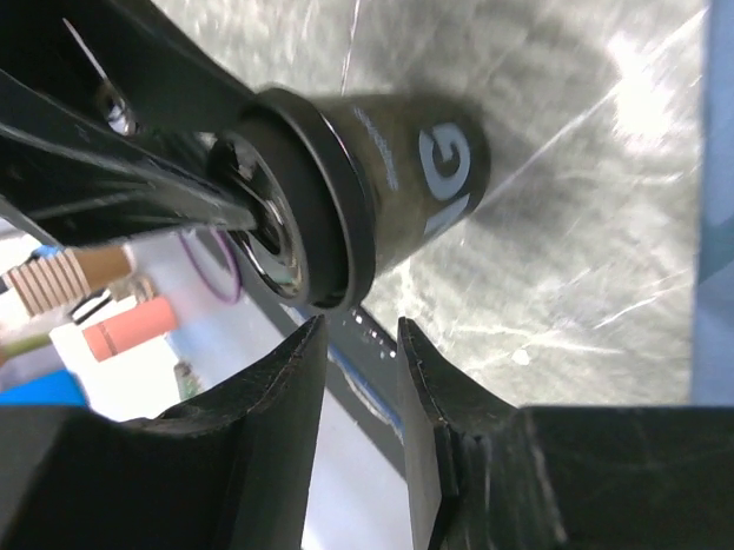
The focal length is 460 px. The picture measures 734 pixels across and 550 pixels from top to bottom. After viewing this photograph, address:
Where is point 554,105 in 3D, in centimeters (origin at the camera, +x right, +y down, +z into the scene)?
(7.6, -6.9, 18.4)

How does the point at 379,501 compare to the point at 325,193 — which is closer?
the point at 325,193

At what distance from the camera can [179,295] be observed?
719 millimetres

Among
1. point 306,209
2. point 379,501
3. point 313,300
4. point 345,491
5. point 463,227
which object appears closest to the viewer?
point 306,209

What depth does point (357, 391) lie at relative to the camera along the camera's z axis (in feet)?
1.279

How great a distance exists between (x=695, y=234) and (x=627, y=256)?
0.085ft

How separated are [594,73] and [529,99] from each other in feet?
0.091

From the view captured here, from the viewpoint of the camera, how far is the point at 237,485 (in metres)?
0.063

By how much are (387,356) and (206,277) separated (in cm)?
32.3

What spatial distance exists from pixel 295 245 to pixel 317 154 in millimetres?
31

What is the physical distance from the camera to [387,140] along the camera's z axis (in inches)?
6.40

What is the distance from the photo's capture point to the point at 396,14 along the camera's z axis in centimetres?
22.5

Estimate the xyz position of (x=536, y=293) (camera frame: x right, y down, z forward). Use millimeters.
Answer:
(83, 9, 225)

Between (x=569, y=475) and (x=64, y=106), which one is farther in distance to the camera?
(x=64, y=106)

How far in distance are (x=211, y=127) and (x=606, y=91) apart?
0.162 m

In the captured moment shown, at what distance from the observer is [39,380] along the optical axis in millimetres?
2258

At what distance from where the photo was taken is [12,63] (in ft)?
0.532

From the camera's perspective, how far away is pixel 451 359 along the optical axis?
29.3 cm

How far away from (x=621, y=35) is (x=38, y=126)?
7.60 inches

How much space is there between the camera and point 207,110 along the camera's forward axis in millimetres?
199

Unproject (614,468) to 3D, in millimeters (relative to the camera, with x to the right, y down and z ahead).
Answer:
(17, 13, 31)

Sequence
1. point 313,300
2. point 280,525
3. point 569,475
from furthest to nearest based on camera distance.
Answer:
1. point 313,300
2. point 280,525
3. point 569,475
